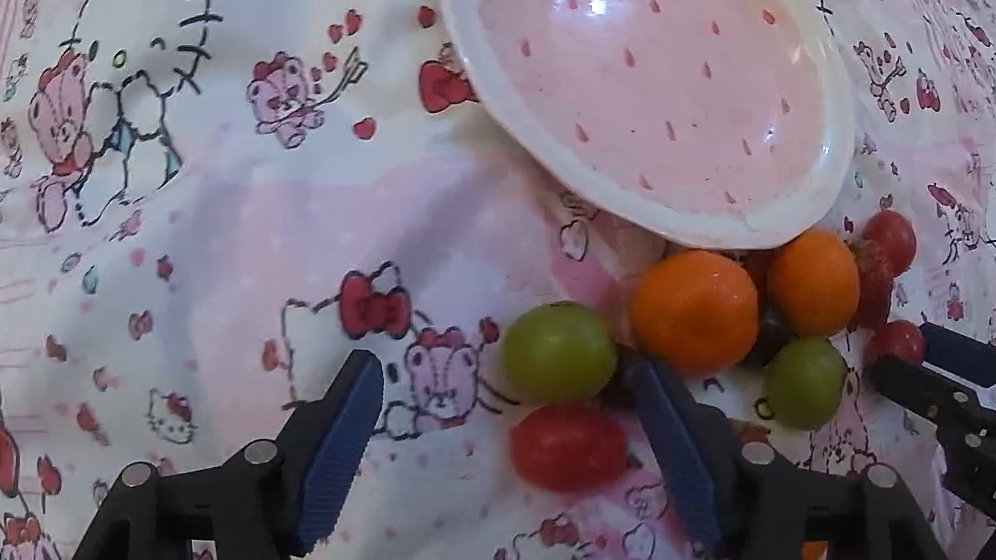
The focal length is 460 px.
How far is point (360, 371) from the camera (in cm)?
10.1
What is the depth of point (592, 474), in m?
0.12
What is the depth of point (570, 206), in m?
0.15
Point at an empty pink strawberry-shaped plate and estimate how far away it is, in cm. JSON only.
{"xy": [655, 61], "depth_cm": 18.6}
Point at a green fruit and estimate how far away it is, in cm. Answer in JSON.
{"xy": [558, 354], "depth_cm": 12.5}
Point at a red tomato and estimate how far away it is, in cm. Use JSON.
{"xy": [569, 447], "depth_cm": 12.2}
